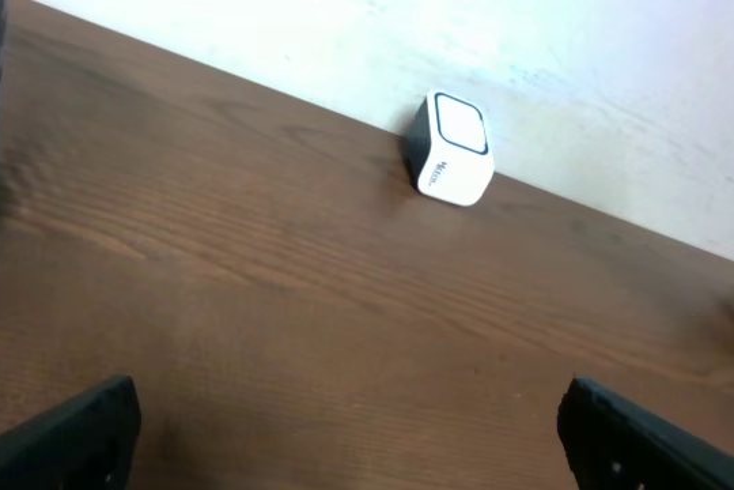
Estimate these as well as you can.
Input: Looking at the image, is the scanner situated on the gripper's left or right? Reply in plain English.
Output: That's right.
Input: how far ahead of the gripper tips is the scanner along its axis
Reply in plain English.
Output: Roughly 42.5 cm ahead of the tips.
